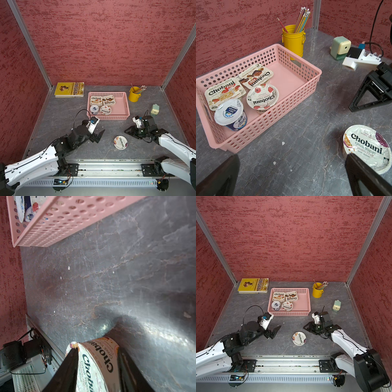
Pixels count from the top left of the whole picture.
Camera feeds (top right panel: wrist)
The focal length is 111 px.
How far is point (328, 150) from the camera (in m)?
0.287
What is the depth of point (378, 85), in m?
0.219
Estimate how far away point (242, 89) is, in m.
0.364
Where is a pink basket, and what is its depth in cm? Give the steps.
Location: (266, 126)
Opposite edges: (201, 122), (320, 69)
Size in the image = √((320 - 201)² + (122 - 69)²) = 130 px
True size ≈ 34.7 cm
Distance = focal length × true size / size in the image = 111 × 34.7 / 130 = 29.6 cm
